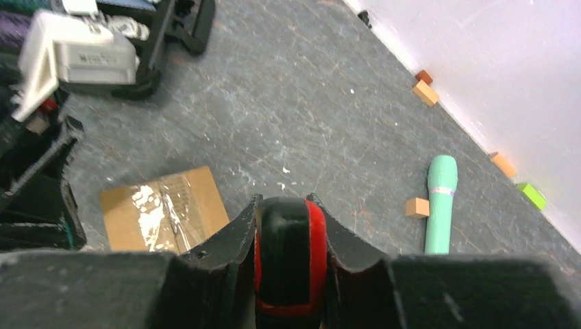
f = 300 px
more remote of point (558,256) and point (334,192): point (558,256)
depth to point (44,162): 17.5 centimetres
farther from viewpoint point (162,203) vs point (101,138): point (101,138)
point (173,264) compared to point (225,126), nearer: point (173,264)
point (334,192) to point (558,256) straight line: 44.7 centimetres
